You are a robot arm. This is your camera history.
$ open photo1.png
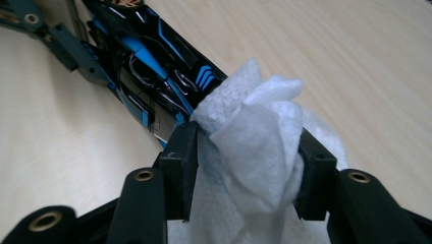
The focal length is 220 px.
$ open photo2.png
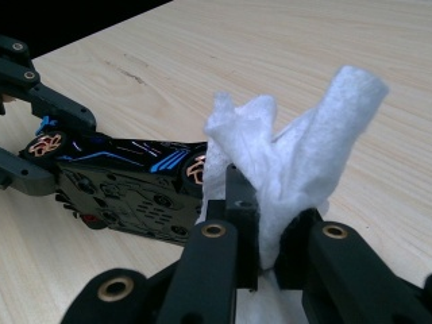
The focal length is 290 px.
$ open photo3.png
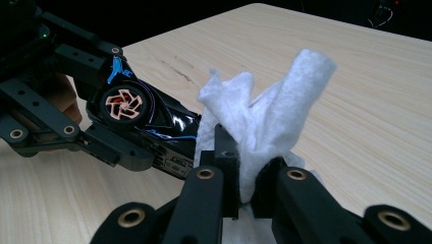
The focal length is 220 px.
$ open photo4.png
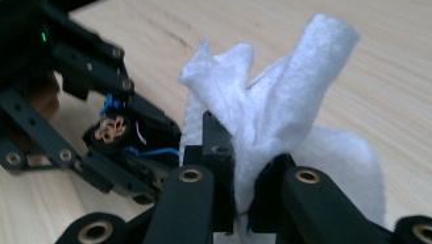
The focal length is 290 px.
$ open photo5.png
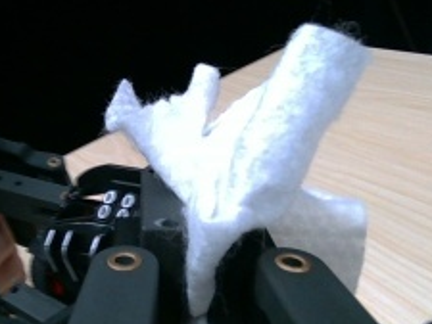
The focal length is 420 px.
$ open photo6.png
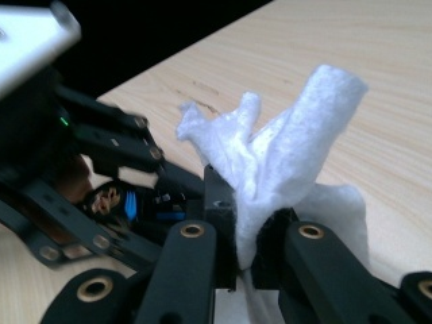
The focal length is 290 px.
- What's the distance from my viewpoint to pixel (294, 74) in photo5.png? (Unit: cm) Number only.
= 7.8
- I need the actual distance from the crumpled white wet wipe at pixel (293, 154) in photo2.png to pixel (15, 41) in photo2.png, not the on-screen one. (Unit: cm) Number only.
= 19.1
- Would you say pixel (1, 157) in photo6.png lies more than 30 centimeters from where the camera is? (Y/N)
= N
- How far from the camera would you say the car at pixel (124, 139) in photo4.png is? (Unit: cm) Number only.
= 16.0
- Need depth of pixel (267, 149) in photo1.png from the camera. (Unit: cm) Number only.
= 7.7
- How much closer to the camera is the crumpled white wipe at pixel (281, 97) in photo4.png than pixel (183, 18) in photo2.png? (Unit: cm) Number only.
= 36.2
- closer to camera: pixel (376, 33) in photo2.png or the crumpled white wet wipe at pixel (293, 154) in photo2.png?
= crumpled white wet wipe at pixel (293, 154) in photo2.png
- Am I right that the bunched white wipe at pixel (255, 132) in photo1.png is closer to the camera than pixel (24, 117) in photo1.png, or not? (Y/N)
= Y
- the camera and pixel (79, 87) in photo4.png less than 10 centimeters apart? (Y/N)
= N
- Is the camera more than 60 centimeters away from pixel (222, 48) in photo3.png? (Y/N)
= N
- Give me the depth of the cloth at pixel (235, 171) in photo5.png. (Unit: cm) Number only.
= 8.1
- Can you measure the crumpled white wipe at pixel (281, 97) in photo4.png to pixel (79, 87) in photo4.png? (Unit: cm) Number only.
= 15.8
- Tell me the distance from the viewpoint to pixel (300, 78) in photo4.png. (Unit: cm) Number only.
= 7.8
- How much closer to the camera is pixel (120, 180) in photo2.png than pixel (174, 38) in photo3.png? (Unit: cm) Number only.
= 29.7
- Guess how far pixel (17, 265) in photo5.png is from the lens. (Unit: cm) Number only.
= 20.8
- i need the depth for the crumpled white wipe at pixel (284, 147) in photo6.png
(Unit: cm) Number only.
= 7.9
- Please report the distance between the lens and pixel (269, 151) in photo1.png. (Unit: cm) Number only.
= 7.7
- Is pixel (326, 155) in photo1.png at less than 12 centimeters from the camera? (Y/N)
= Y
